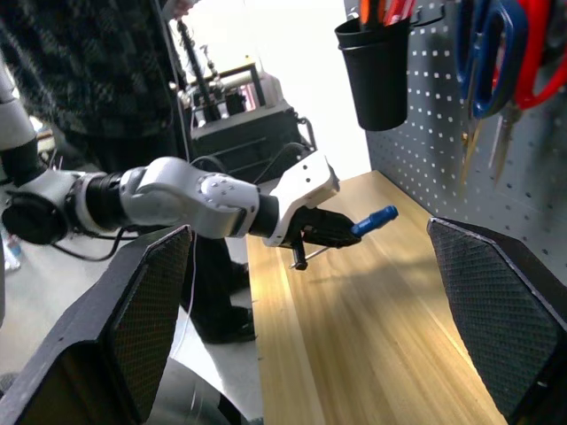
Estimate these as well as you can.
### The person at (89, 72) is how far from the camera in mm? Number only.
764

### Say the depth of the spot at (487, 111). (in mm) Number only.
264

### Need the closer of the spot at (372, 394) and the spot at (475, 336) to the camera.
spot at (475, 336)

